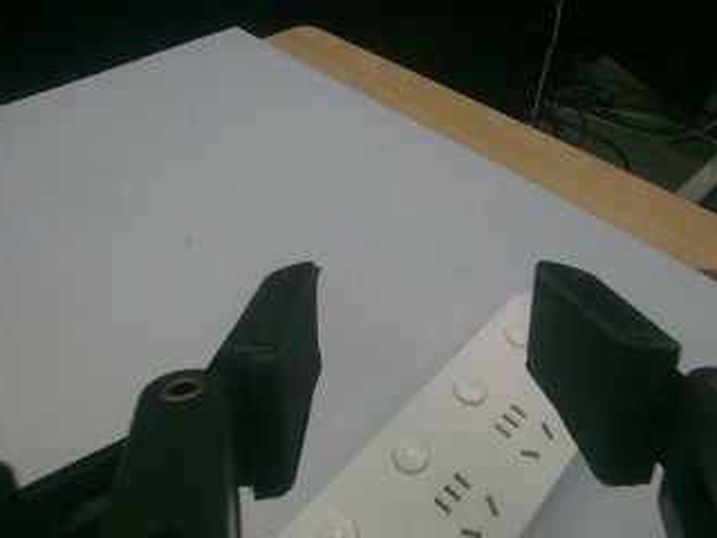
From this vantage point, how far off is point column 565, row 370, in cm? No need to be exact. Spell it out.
Eight centimetres.
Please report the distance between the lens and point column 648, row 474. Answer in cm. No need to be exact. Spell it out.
Seven centimetres.
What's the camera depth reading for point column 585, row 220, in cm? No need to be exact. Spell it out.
Thirty-four centimetres.
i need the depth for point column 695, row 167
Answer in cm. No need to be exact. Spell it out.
One hundred forty-four centimetres.
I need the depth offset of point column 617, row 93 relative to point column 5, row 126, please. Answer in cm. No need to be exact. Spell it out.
One hundred thirty-two centimetres.
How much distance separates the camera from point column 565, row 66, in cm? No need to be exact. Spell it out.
One hundred eighty-one centimetres.
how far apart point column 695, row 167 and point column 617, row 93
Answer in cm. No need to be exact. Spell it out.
Forty-six centimetres.
